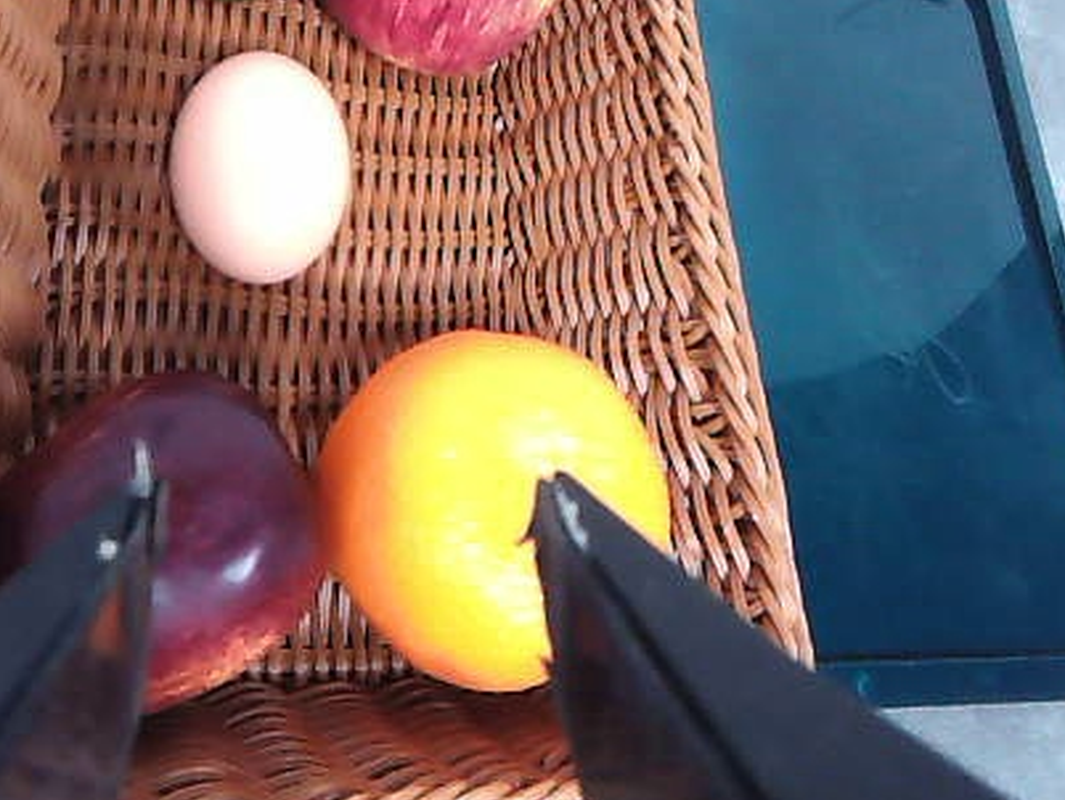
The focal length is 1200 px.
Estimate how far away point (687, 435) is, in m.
0.29
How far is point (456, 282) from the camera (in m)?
0.33
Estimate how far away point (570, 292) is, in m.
0.32
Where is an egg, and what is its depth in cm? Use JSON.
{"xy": [260, 152], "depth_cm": 28.0}
